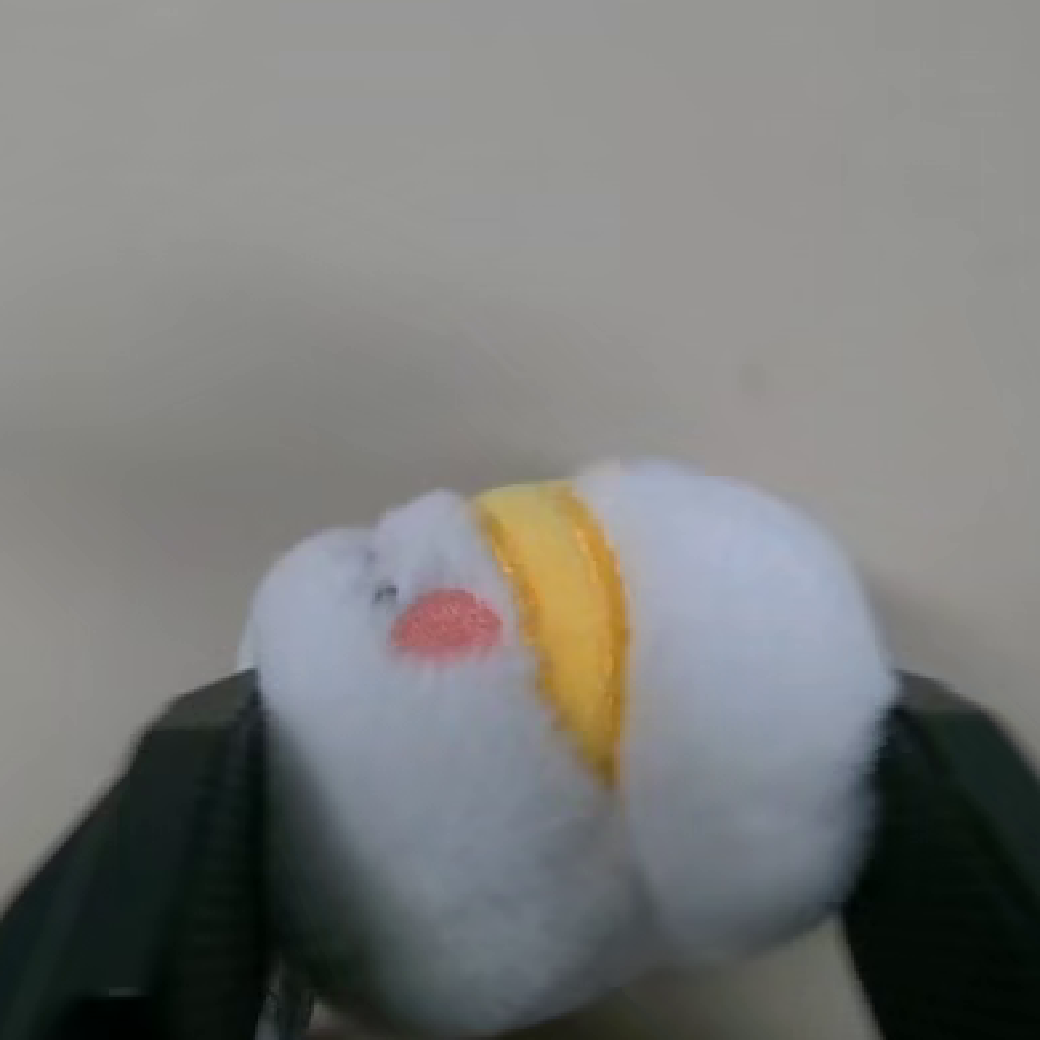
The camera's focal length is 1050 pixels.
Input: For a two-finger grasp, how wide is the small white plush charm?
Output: ~4.9 centimetres.
